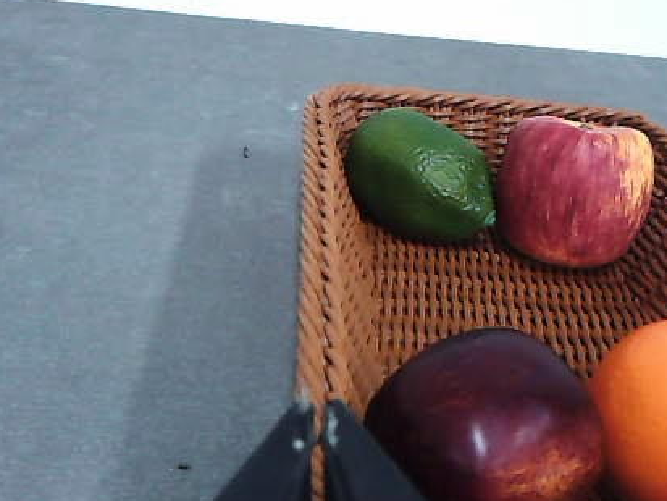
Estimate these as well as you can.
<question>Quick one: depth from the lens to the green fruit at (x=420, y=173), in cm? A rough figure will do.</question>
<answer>35 centimetres.</answer>
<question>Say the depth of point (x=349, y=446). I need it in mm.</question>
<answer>107 millimetres.</answer>
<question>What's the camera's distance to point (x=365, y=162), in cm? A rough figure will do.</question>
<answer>36 centimetres.</answer>
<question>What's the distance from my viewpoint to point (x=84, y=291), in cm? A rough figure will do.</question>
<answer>33 centimetres.</answer>
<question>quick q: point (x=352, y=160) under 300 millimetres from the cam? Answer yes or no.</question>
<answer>No.</answer>
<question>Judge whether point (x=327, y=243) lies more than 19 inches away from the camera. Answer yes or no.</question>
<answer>No.</answer>
